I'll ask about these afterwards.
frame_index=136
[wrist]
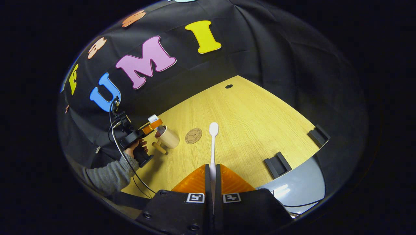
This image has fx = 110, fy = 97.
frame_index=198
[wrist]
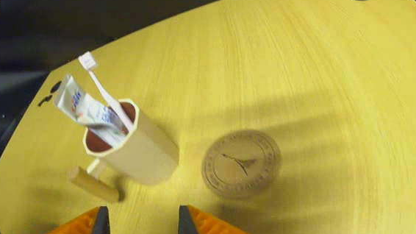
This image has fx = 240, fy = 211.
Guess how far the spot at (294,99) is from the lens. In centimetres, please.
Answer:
around 28.5cm
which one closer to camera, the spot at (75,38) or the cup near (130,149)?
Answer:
the cup near (130,149)
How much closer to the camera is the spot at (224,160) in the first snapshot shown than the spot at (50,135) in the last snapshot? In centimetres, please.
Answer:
18.1cm
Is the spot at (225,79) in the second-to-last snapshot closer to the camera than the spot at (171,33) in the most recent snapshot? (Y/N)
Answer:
N
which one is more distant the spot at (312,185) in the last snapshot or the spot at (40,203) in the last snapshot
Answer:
the spot at (40,203) in the last snapshot
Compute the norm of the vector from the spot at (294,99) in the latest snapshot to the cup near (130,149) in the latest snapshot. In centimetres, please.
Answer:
around 20.5cm
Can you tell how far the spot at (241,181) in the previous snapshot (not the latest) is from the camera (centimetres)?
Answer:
around 8.9cm
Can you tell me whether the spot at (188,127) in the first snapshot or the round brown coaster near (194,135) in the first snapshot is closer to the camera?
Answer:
the round brown coaster near (194,135) in the first snapshot
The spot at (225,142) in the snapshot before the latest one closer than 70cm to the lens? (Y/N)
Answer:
Y
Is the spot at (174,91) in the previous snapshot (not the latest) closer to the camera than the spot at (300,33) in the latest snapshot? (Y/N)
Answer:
N
